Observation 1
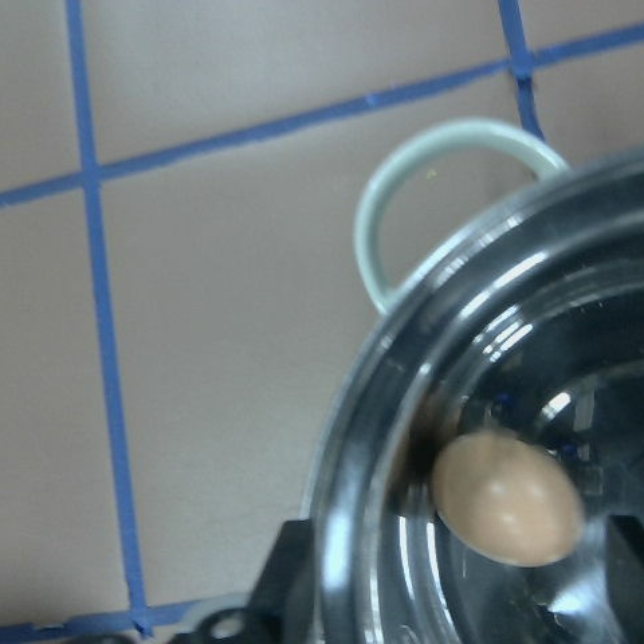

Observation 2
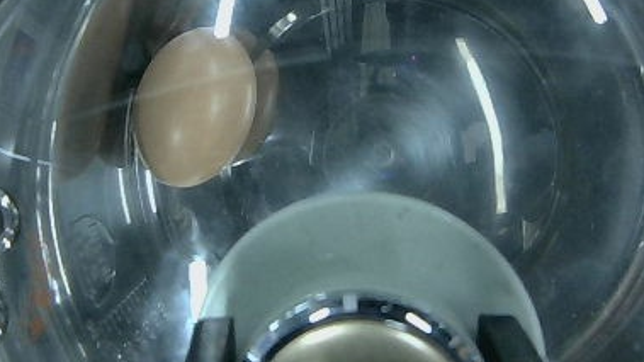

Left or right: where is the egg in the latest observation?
left
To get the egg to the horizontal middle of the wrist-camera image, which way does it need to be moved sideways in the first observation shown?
left
